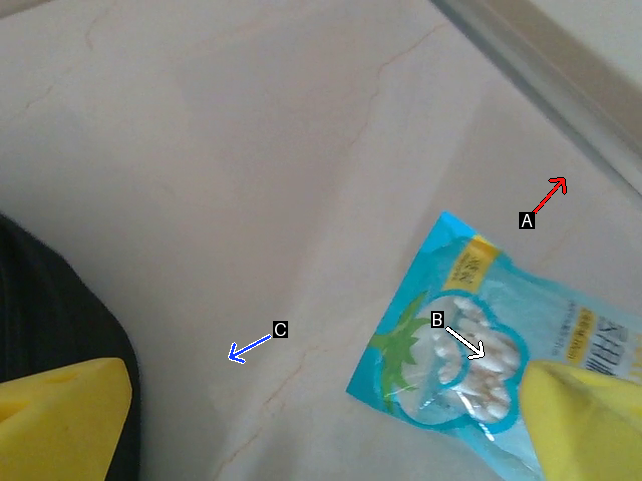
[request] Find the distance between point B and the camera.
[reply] 16 cm
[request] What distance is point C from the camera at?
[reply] 18 cm
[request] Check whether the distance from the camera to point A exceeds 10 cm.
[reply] Yes
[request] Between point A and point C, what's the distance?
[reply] 20 cm
